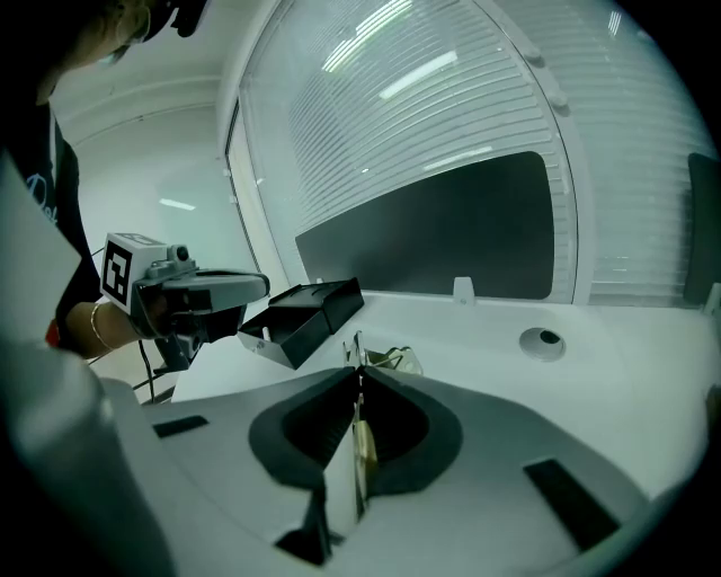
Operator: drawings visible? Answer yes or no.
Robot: No.
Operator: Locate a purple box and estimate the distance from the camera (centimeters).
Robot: There isn't a purple box in this view.
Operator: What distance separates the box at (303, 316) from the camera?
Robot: The box at (303, 316) has a depth from the camera of 40.1 cm.
